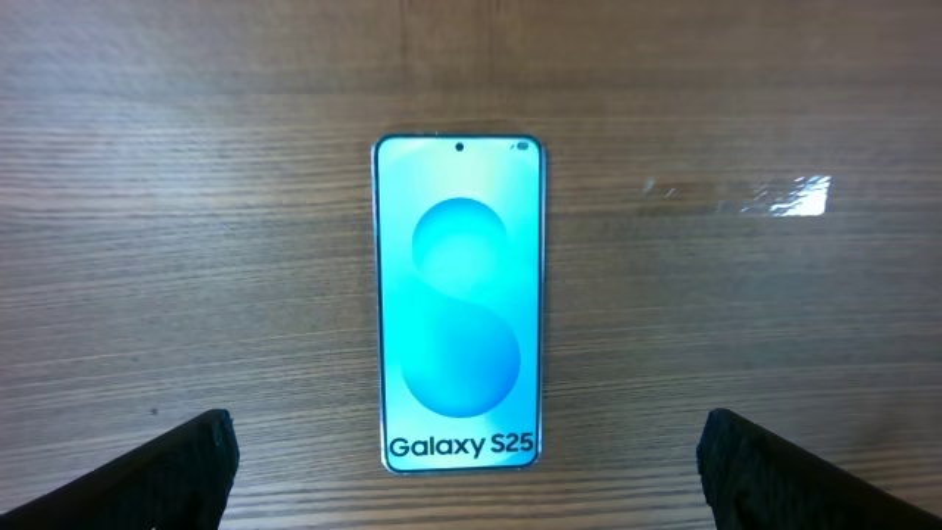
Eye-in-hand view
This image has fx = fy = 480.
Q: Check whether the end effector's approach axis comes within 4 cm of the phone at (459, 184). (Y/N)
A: Y
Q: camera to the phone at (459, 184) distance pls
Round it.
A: 20 cm
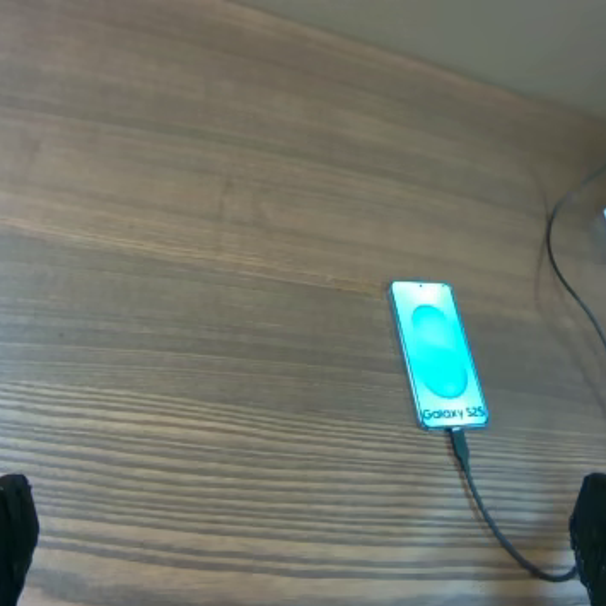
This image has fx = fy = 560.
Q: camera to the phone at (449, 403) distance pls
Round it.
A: 49 cm
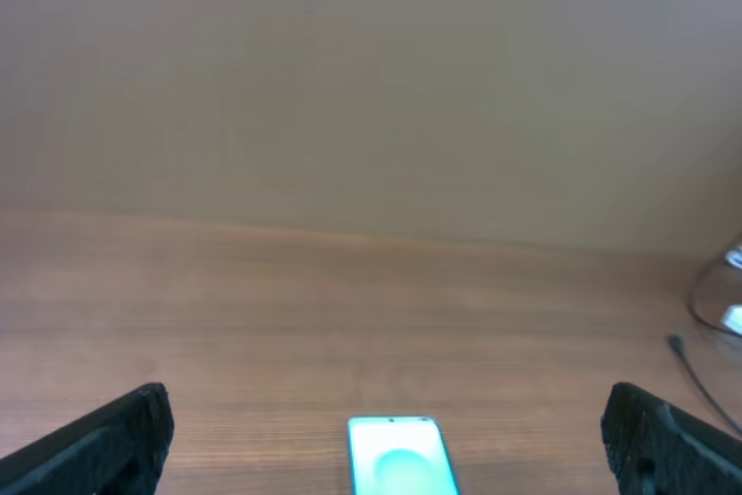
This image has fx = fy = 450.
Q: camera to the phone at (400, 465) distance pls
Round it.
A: 30 cm
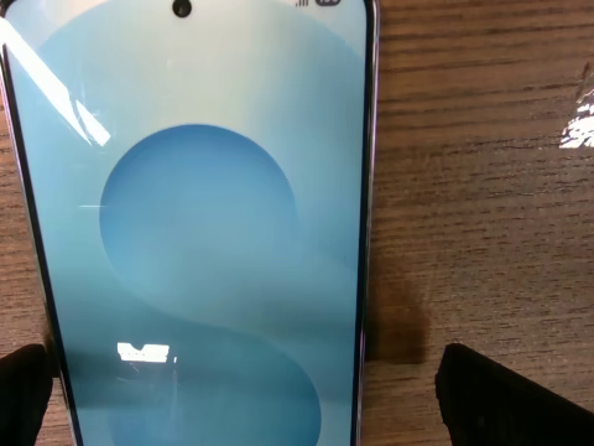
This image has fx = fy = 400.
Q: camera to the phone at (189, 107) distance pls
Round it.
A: 8 cm
